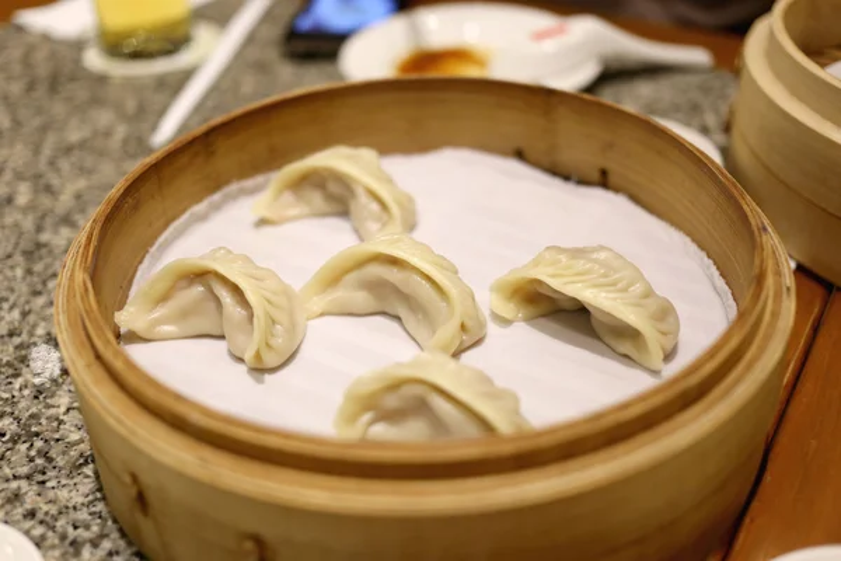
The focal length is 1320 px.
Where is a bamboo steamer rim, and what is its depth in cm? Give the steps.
Pixel: (408, 494)
Edge pixels: (94, 443), (733, 427)
Size in the image = √((733 − 94)² + (443 − 427)²) = 639 px
Actual size ≈ 18.5 cm
Depth = focal length × actual size / size in the image = 1320 × 18.5 / 639 = 38.2 cm
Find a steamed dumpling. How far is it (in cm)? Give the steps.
Pixel: (428, 403)
Edge pixels: (339, 407), (519, 401)
Size in the image = √((519 − 339)² + (407 − 401)²) = 180 px
Actual size ≈ 5.9 cm
Depth = focal length × actual size / size in the image = 1320 × 5.9 / 180 = 43.3 cm
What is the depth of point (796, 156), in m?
0.532
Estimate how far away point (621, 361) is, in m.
0.474
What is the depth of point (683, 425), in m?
0.392
